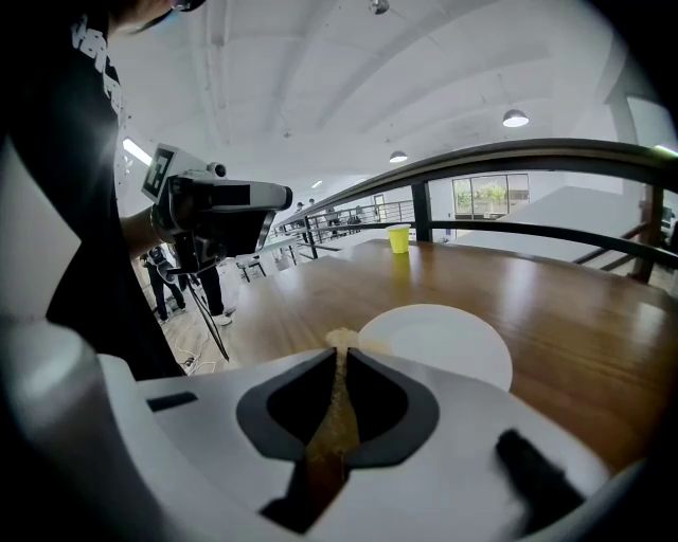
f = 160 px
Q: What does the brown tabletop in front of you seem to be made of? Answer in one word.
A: Wood
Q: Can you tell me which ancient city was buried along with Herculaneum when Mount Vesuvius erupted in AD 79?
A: Pompeii was buried along with Herculaneum in that eruption.
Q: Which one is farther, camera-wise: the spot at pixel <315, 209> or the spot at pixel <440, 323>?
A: the spot at pixel <315, 209>
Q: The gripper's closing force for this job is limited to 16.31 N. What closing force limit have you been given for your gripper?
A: 16.31 N
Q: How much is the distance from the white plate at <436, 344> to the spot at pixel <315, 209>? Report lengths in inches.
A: 56.3 in
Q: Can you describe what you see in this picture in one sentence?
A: A gripper with dark fingers is over a brown table holding a white plate and a yellow cup, with a person in black holding a device on the left and a railing overlooking a large, bright room.
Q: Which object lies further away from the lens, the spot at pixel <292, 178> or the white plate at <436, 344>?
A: the spot at pixel <292, 178>
